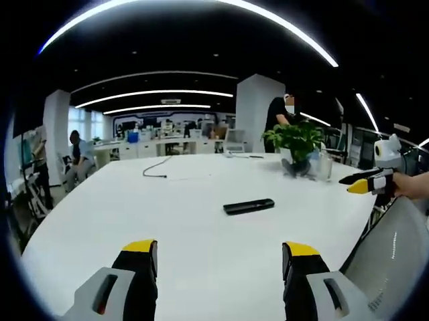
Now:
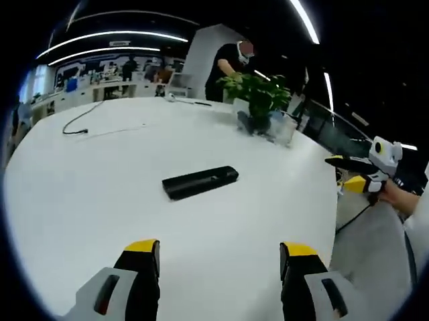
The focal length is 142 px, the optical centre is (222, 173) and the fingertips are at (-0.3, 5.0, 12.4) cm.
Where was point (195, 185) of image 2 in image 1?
[244, 209]
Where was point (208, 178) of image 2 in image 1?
[253, 205]
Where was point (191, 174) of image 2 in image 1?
[242, 203]
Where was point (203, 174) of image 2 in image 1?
[250, 202]
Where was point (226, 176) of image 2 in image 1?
[265, 204]
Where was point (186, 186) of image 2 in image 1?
[238, 209]
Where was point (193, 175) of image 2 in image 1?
[243, 203]
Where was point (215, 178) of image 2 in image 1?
[257, 205]
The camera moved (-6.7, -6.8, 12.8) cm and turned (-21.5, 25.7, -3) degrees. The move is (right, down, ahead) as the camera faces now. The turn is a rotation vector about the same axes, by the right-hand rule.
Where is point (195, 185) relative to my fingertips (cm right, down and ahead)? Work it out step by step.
Match in image 1: (244, 209)
Lens distortion: small
With the camera's turn undone = (244, 209) rotated by (21.5, -25.7, 3) degrees = (178, 154)
Parallax in y = 154 - 185 = -31 px
Pixels from centre = 154 - 173 = -19 px
Depth = (focal length * move down - pixels from centre * move ahead) / parallax = (142 * (-6.8) - (-19) * 12.8) / (-31) = (-965.6 - (-243.2)) / (-31) = -722.4 / (-31) = 23.3 cm
Right of the camera = (x - centre x) * depth / focal length = (195 - 222) * 23.3 / 142 = -4.4 cm
Down from the camera = (y - centre y) * depth / focal length = (185 - 173) * 23.3 / 142 = 2.0 cm
From the fingertips = (right, down, depth) - fingertips = (-4.4, 2.0, 23.3) - (-0.3, 5.0, 12.4) = (-4.1, -3.0, 10.9) cm
Would closing now pinch that exact spot? no
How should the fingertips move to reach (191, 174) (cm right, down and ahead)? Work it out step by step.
Match in image 1: (242, 203)
Lens distortion: small
With the camera's turn undone = (242, 203) rotated by (21.5, -25.7, 3) degrees = (176, 148)
Parallax in y = 148 - 174 = -26 px
Pixels from centre = 148 - 173 = -25 px
Depth = (focal length * move down - pixels from centre * move ahead) / parallax = (142 * (-6.8) - (-25) * 12.8) / (-26) = (-965.6 - (-320)) / (-26) = -645.6 / (-26) = 24.8 cm
Right of the camera ≈ -5.5 cm
Down from the camera ≈ 0.3 cm
From the fingertips = (right, down, depth) - fingertips = (-5.5, 0.3, 24.8) - (-0.3, 5.0, 12.4) = (-5.2, -4.7, 12.4) cm
Would closing now pinch that exact spot? no
